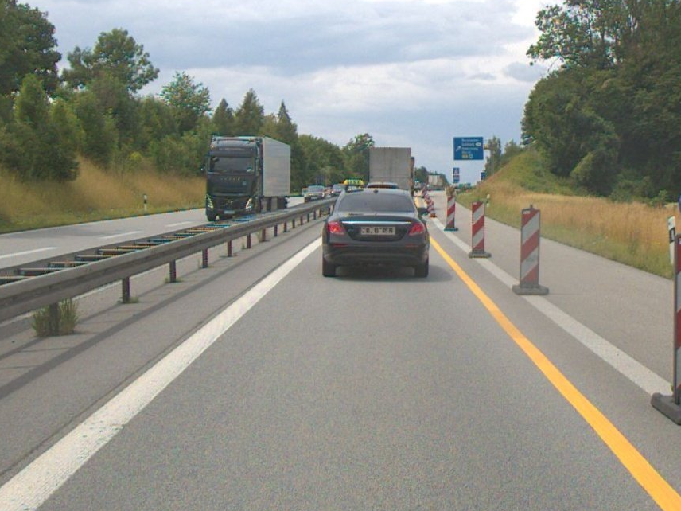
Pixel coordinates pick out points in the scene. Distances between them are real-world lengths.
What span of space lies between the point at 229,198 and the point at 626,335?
163 feet

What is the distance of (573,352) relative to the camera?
39.4 ft

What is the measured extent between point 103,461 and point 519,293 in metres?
12.1

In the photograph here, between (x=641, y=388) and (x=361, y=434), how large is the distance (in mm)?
2624

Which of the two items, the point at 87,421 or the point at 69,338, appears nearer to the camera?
the point at 87,421

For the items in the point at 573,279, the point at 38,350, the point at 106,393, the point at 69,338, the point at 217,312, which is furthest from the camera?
the point at 573,279

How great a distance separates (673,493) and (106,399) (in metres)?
4.45

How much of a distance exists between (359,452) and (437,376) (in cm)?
314

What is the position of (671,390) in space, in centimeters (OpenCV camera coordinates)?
(244, 94, 942)

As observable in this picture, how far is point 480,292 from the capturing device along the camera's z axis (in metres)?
18.9

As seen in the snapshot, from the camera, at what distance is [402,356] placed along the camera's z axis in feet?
38.5

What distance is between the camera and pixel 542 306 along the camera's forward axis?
16601mm

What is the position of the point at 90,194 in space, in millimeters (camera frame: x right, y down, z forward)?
(-14594, -3405, 75603)

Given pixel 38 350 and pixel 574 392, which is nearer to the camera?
pixel 574 392

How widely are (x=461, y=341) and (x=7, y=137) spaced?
55909 millimetres

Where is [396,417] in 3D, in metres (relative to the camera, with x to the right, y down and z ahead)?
(0.38, 1.03, 8.65)

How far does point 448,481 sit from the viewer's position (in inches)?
265

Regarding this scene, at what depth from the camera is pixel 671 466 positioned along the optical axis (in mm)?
7187

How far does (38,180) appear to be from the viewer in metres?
69.8

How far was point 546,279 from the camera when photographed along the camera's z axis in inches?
832

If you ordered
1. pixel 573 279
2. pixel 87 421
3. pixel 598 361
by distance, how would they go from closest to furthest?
1. pixel 87 421
2. pixel 598 361
3. pixel 573 279

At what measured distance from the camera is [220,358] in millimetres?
11647

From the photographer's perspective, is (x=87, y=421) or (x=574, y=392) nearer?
(x=87, y=421)
